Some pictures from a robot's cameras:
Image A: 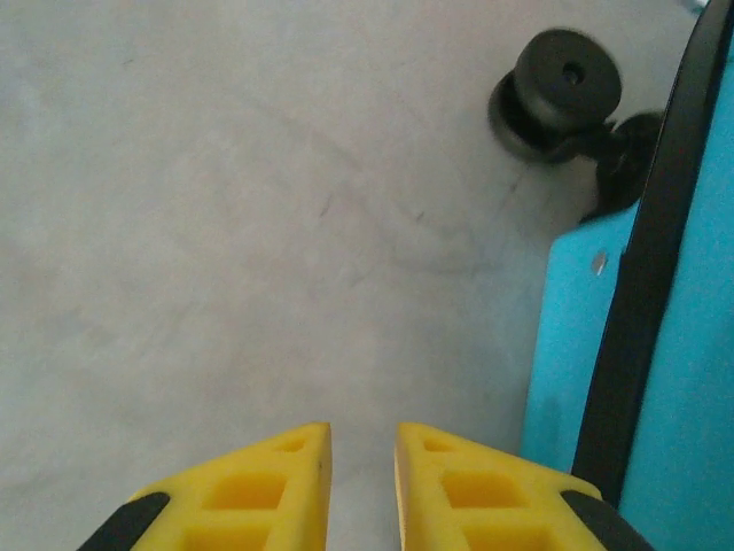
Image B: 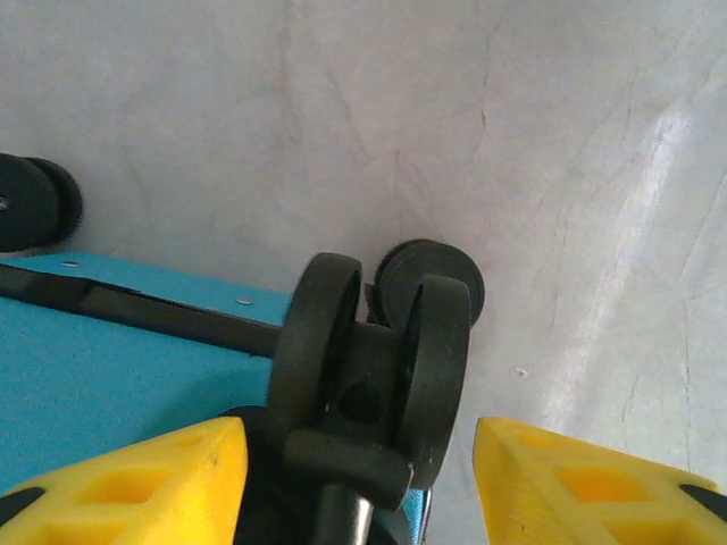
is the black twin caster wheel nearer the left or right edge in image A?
Right

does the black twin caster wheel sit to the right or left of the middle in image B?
Left

